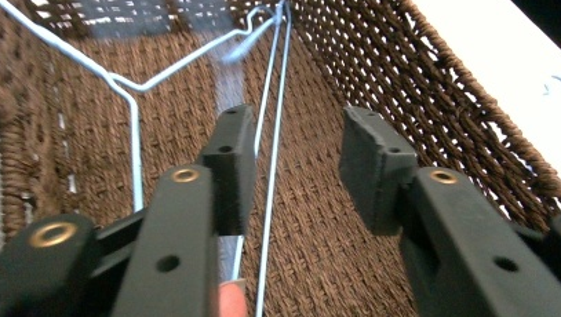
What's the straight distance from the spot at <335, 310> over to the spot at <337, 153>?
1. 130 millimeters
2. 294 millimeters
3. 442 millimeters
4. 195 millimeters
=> 1
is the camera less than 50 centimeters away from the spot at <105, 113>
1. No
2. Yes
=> 2
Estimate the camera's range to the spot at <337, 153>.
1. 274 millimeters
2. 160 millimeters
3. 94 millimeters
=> 1
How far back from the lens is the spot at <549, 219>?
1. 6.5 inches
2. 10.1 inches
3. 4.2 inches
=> 1
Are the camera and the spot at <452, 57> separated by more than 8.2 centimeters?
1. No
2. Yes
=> 2
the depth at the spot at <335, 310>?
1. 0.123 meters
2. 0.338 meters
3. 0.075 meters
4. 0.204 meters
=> 4
